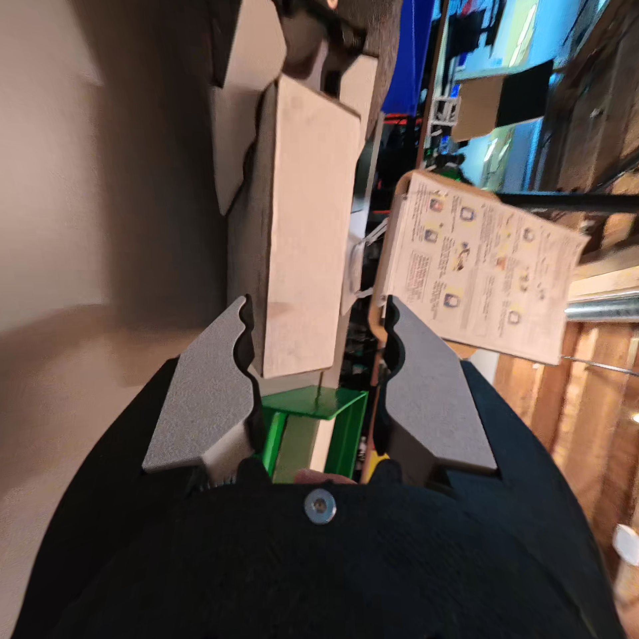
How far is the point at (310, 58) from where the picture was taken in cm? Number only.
16.6
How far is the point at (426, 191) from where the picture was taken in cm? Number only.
51.7
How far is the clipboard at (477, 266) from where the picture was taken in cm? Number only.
53.2
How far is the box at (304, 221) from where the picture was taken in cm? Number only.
14.6
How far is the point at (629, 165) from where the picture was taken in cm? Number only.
333.2
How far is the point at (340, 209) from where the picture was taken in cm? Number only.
15.6
